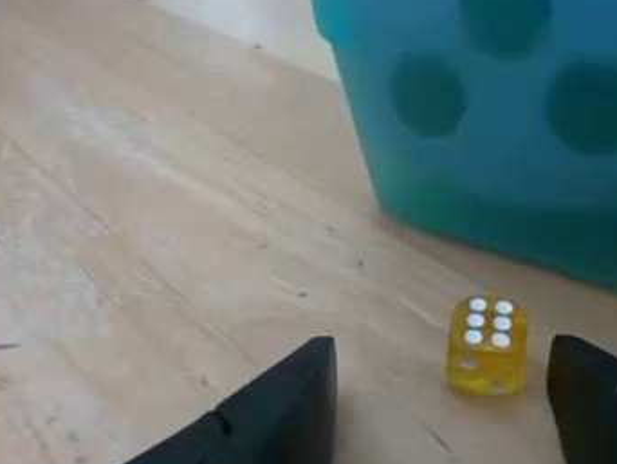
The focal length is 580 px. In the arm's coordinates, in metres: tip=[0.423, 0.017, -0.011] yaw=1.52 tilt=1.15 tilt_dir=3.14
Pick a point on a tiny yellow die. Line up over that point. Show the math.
Tiny yellow die: at (489, 347)
Where the gripper would land: (442, 362)
Offset right in the image ≈ 0.008 m
Offset up in the image ≈ -0.003 m
Image right, in the arm's axes = (cos(yaw), sin(yaw)) = (cos(1.52), sin(1.52)) = (0.051, 0.999)
Image up, in the arm's axes = (-sin(yaw), cos(yaw)) = (-0.999, 0.051)
Move = offset right × image right + offset up × image up = 0.008 × (0.051, 0.999) + (-0.003) × (-0.999, 0.051) = (0.003, 0.008) m
Goal = tip + move = (0.423, 0.017) + (0.003, 0.008) = (0.426, 0.025) m
Distance to move = √(0.003² + 0.008²) = 0.009 m
Lined up before moving (within 0.02 m)? 0.009 < 0.02, so yes
